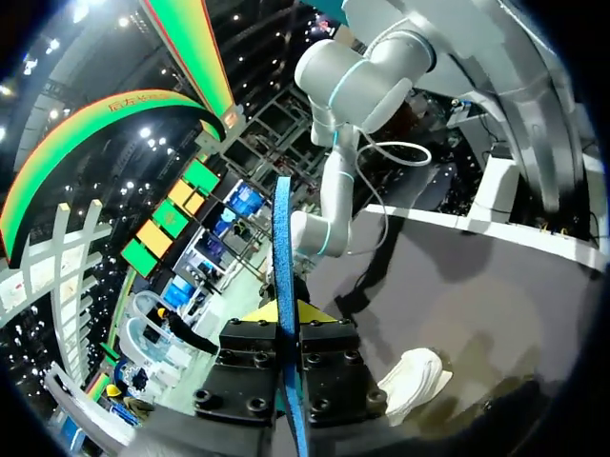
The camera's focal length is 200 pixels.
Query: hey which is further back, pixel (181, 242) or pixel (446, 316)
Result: pixel (181, 242)
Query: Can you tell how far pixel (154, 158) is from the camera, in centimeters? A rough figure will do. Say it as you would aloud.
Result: four hundred ninety-two centimetres
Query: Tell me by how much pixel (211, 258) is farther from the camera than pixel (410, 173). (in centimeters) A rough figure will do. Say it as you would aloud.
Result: four hundred twenty-five centimetres
